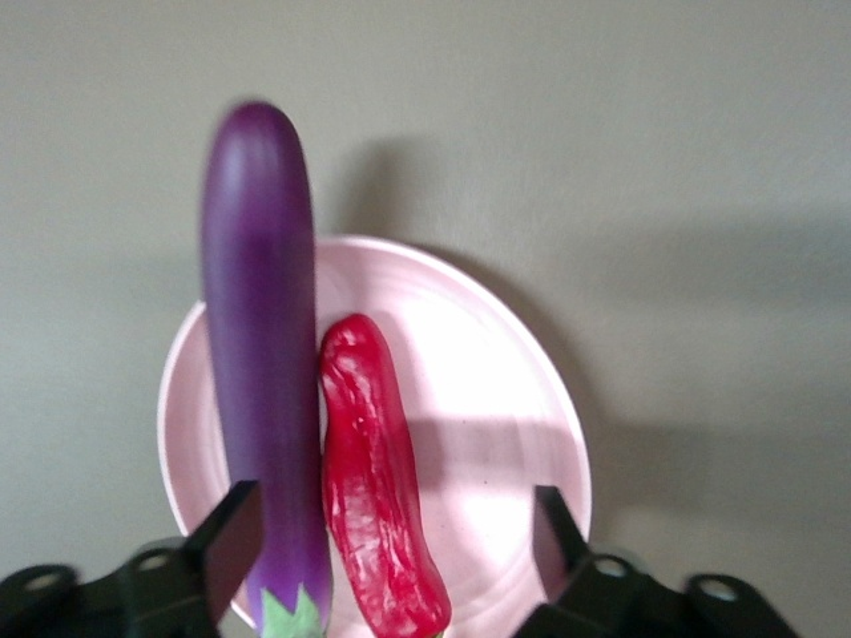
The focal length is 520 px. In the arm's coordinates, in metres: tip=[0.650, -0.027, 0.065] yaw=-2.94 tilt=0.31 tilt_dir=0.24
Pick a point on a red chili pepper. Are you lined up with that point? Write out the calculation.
Red chili pepper: at (370, 492)
Going straight down, the gripper lands at: (448, 456)
Error right in the image: about -0.024 m
Error up in the image: about -0.007 m
Image right, in the arm's axes = (cos(yaw), sin(yaw)) = (cos(-2.94), sin(-2.94)) = (-0.980, -0.200)
Image up, in the arm's axes = (-sin(yaw), cos(yaw)) = (0.200, -0.980)
Move = error right * image right + error up * image up = -0.024 * (-0.980, -0.200) + (-0.007) * (0.200, -0.980) = (0.022, 0.012) m
Target = tip + move = (0.650, -0.027) + (0.022, 0.012) = (0.672, -0.015) m
Distance to move = sqrt(0.022^2 + 0.012^2) = 0.025 m
Lined up (within 0.02 m)? 0.025 >= 0.02, so no
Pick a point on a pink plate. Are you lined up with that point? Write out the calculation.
Pink plate: at (488, 408)
Going straight down, the gripper lands at: (448, 456)
Error right in the image: about 0.018 m
Error up in the image: about 0.022 m
Image right, in the arm's axes = (cos(yaw), sin(yaw)) = (cos(-2.94), sin(-2.94)) = (-0.980, -0.200)
Image up, in the arm's axes = (-sin(yaw), cos(yaw)) = (0.200, -0.980)
Move = error right * image right + error up * image up = 0.018 * (-0.980, -0.200) + 0.022 * (0.200, -0.980) = (-0.013, -0.025) m
Target = tip + move = (0.650, -0.027) + (-0.013, -0.025) = (0.637, -0.052) m
Distance to move = sqrt((-0.013)^2 + (-0.025)^2) = 0.028 m
Lined up (within 0.02 m)? 0.028 >= 0.02, so no
